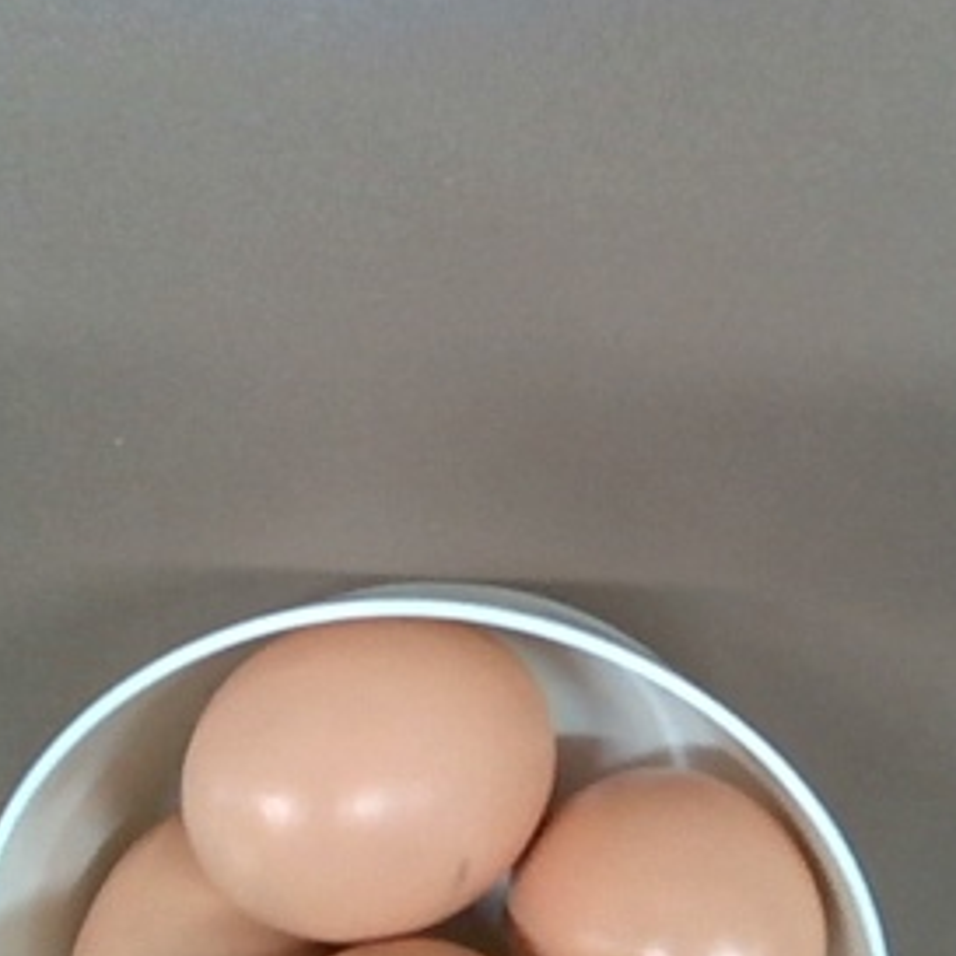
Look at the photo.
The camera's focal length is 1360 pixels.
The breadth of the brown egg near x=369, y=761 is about 2 inches.
